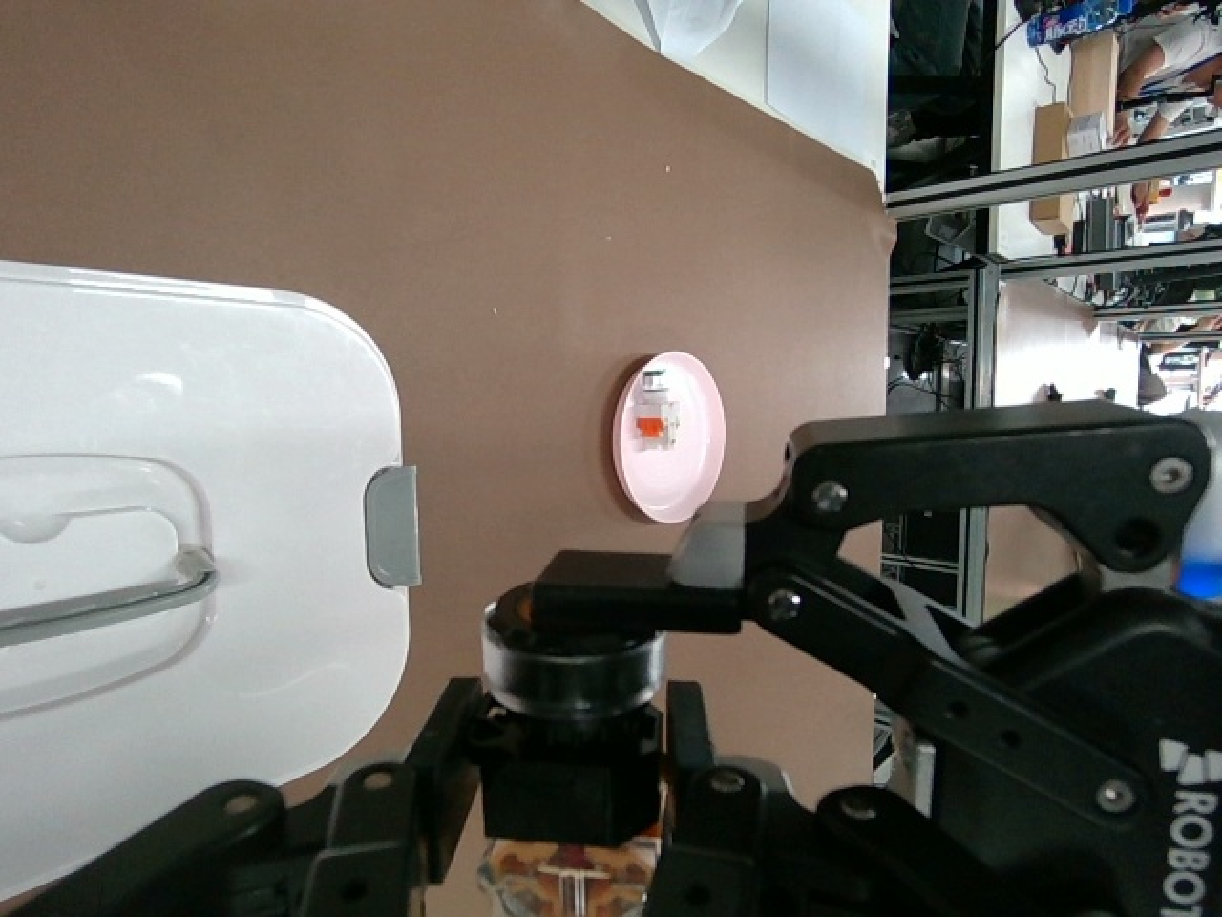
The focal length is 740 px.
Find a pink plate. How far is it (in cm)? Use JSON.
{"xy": [669, 482], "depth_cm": 80.5}
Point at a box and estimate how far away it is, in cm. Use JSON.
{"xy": [1051, 144], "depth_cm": 192.5}
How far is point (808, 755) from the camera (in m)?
1.114
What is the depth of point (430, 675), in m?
0.591
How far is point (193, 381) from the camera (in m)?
0.312
